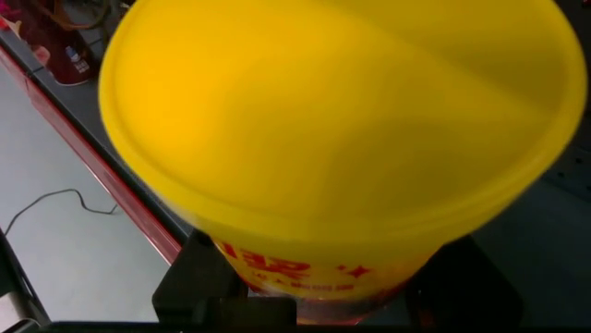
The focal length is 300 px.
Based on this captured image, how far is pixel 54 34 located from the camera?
1.272ft

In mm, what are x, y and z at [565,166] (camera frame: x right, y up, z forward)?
(243, 0, 270)

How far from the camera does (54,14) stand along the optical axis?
38.6cm

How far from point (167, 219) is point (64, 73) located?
11.36 inches

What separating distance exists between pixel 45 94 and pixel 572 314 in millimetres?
614

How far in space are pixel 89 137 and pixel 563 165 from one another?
0.499 metres

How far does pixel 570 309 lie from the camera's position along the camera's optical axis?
220mm

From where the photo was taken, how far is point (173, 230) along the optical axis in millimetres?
290

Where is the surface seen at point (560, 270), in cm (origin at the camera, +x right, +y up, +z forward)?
(20.8, -8.2, 23.7)

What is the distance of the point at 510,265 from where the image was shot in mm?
241

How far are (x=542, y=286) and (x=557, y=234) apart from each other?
53 millimetres

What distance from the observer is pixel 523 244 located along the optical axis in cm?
25.0

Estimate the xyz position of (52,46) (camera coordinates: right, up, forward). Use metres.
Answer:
(-0.315, 0.155, 0.392)

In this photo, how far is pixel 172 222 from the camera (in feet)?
0.969

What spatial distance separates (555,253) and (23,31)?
1.992ft

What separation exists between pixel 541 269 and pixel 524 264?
12 mm

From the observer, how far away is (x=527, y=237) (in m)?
0.254

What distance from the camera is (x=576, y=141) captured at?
0.255 metres
